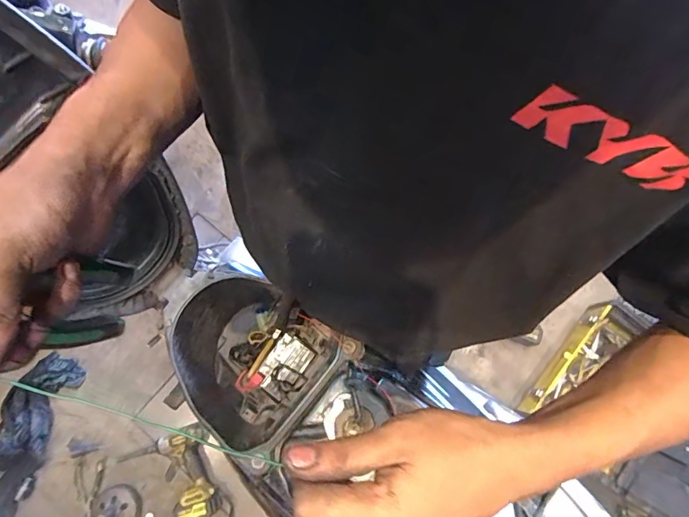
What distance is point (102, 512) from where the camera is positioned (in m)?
1.290

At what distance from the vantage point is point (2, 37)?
17.12 inches

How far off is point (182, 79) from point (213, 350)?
614 mm

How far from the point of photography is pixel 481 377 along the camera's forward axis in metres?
1.439

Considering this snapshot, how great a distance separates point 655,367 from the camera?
28.1 centimetres

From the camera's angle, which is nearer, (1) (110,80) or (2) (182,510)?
(1) (110,80)

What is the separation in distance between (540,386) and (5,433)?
5.628ft

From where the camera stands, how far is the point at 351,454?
224 mm

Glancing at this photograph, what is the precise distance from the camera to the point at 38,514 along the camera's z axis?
1.379m

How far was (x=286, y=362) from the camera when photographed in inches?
33.02

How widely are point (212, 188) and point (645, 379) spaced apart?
146.0 centimetres

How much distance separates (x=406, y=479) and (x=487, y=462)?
0.155ft

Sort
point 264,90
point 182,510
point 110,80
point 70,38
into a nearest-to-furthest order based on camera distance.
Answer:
point 264,90 → point 110,80 → point 70,38 → point 182,510

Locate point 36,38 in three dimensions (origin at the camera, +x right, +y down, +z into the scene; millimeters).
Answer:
(-293, -208, 424)

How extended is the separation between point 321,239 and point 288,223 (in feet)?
0.093

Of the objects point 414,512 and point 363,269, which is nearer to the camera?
point 414,512

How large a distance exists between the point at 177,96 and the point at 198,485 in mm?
1268

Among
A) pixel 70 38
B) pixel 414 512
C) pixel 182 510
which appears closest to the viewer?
pixel 414 512

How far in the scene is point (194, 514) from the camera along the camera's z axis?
4.106 feet

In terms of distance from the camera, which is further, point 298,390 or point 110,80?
point 298,390

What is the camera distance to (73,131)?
0.872 ft

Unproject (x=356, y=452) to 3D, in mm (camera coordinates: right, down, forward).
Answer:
(6, 103, 224)

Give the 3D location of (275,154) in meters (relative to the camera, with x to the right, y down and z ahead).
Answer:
(-0.046, -0.070, 0.293)
